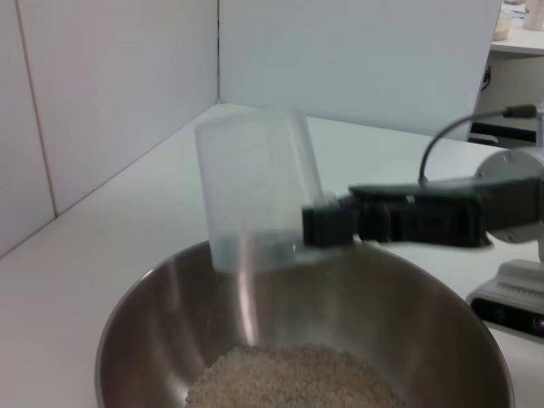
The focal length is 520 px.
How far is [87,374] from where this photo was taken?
37.2 cm

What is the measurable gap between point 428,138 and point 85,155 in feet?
1.557

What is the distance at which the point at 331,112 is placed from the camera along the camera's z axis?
802 mm

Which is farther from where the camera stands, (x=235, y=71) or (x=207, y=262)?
(x=235, y=71)

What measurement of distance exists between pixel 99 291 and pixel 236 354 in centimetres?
14.3

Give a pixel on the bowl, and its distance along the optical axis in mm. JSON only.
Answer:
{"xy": [145, 315], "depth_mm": 322}

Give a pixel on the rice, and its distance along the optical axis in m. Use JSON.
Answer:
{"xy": [293, 377], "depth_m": 0.369}

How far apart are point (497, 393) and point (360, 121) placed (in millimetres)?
563

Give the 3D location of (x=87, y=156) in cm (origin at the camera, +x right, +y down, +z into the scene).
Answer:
(-19.4, -5.4, 56.4)

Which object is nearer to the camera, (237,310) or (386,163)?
(237,310)

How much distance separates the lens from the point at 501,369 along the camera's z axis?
0.938ft

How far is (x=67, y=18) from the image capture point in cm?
49.2

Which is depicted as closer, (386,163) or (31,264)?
(31,264)

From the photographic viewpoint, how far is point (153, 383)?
1.063 feet

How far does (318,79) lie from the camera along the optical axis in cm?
78.3

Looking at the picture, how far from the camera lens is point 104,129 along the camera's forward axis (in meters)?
0.581

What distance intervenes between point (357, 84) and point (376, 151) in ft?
0.396

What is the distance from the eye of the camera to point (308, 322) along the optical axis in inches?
15.59

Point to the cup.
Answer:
[256,191]

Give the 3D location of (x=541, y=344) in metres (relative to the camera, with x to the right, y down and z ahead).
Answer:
(0.217, 0.109, 0.412)
